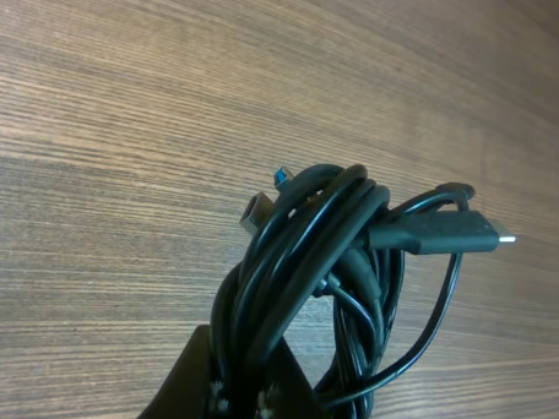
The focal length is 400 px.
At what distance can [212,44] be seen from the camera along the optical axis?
252 millimetres

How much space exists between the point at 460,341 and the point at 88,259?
0.307 metres

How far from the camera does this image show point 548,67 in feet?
1.638

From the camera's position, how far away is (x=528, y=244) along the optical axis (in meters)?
0.429

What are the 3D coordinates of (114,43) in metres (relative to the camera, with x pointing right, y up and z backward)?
(-0.094, 0.095, -0.217)

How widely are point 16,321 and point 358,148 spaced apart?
0.250 metres

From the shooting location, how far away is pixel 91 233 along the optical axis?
0.199 meters

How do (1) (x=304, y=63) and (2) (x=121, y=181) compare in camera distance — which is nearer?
(2) (x=121, y=181)

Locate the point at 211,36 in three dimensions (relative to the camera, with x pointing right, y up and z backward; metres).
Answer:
(-0.044, 0.112, -0.252)

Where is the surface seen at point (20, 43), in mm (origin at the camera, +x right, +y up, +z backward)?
(-133, 85, -190)

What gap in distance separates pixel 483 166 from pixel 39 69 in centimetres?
38.3

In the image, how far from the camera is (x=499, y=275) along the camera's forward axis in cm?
39.5

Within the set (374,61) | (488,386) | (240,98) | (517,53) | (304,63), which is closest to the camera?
(240,98)

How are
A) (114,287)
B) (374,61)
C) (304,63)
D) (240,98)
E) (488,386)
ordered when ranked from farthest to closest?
(488,386)
(374,61)
(304,63)
(240,98)
(114,287)

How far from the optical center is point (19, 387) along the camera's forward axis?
17.4 centimetres

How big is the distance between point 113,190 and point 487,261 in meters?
0.338

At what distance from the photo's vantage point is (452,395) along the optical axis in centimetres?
34.0

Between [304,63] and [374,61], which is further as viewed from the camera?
[374,61]

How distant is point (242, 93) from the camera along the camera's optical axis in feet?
0.853

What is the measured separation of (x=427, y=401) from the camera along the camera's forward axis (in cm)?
32.2

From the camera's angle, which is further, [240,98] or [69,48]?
[240,98]

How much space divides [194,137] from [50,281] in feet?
0.369

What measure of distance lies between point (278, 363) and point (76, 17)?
219 mm
